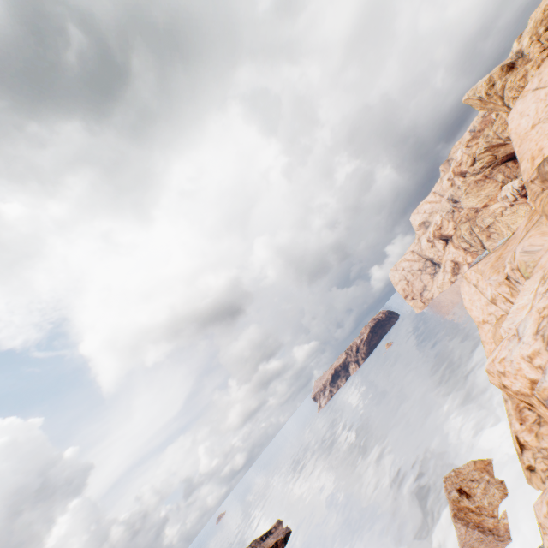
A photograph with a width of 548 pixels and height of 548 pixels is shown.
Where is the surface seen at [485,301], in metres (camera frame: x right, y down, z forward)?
(26.66, 3.50, 34.47)

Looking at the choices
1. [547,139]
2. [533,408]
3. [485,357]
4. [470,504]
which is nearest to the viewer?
[533,408]

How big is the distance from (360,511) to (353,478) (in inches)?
643

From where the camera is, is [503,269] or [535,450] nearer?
[503,269]

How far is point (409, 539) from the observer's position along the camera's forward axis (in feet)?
136

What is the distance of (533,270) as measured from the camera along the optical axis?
70.8 ft

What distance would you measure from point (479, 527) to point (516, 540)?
4.08 metres

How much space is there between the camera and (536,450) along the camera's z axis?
3106cm

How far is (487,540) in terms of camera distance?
30.8m

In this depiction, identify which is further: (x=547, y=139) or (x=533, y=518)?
(x=533, y=518)

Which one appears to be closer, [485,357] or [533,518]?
[533,518]

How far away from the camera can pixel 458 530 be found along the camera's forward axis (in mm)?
33438

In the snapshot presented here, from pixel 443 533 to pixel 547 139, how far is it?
160 ft

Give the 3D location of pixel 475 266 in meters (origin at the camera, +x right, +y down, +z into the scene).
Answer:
(25.32, -0.91, 34.41)

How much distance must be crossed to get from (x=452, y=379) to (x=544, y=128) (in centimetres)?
6001

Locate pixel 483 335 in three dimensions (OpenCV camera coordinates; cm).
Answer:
(2872, 840, 3759)

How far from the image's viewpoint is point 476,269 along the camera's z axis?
34.5 metres

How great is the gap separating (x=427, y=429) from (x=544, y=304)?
203 ft

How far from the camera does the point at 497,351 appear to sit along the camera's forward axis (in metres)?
14.9

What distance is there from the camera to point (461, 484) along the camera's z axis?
3897 cm

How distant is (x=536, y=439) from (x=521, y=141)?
32555 mm

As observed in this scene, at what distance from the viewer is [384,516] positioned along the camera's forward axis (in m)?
50.8

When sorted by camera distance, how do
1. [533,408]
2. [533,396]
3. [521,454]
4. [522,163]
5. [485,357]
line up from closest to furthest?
[533,396] < [533,408] < [522,163] < [521,454] < [485,357]
